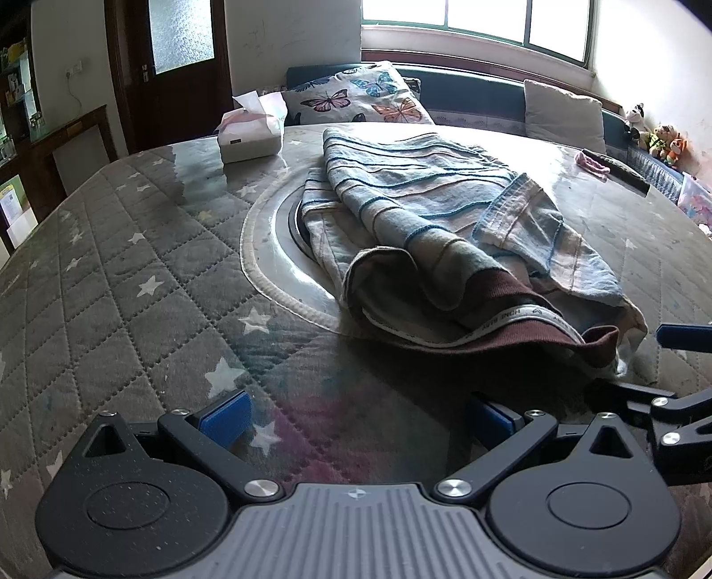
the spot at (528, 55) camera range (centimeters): 176
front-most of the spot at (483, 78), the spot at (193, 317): spot at (193, 317)
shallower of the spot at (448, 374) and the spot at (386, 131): spot at (448, 374)
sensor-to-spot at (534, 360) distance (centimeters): 18
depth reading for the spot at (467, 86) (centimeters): 146
